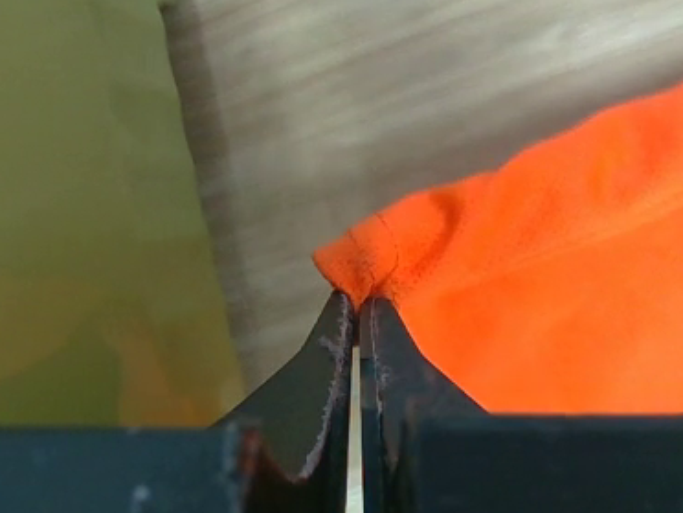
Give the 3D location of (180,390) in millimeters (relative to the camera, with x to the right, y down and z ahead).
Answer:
(-31, 26, 144)

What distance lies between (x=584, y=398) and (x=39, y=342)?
0.13 metres

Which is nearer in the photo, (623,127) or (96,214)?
(96,214)

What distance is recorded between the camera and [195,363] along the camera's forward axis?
0.15m

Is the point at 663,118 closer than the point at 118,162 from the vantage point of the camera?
No

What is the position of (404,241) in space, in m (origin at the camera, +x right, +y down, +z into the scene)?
(0.015, -0.004, 0.171)

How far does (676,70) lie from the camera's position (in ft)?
0.55

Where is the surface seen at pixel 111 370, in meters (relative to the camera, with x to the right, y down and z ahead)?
(-0.038, 0.019, 0.122)

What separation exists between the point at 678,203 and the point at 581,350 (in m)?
0.04

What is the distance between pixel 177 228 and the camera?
0.514 ft

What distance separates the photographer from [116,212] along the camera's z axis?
0.13m

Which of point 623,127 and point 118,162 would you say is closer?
point 118,162

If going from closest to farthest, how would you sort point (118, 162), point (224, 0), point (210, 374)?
point (118, 162), point (210, 374), point (224, 0)

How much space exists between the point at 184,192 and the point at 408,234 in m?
0.05

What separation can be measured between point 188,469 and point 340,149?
0.16m

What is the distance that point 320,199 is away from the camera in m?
0.20

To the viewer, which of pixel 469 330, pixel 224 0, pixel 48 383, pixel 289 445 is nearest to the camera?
pixel 289 445

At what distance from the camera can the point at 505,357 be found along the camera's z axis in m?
0.18

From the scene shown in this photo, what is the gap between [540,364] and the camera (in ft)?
0.58

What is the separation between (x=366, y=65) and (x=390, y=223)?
0.05 m

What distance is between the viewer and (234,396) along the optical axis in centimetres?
16.7

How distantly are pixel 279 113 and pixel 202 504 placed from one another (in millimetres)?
171

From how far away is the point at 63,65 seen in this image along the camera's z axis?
0.407 ft
